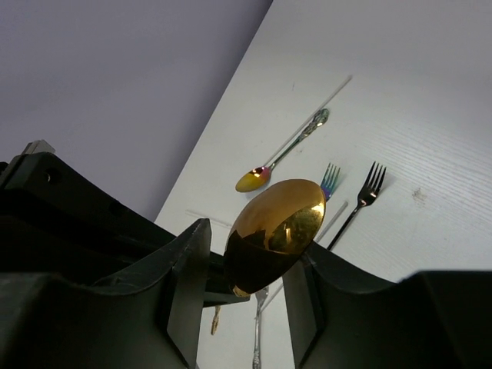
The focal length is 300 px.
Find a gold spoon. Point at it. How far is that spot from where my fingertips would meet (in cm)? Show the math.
Where the fingertips would meet: pixel (243, 225), depth ≈ 14.9 cm
Gold spoon: pixel (275, 227), depth ≈ 10.4 cm
Forward = object depth − fingertip depth = 10.4 − 14.9 = -4.5 cm
Right of the fingertips ≈ 1.1 cm
Down from the fingertips ≈ -0.6 cm
Distance = √(forward² + right² + down²) = √((-4.5)² + 1.1² + (-0.6)²) = 4.7 cm
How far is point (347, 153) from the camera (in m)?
0.44
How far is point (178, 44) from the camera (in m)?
0.64
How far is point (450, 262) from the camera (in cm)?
32.1
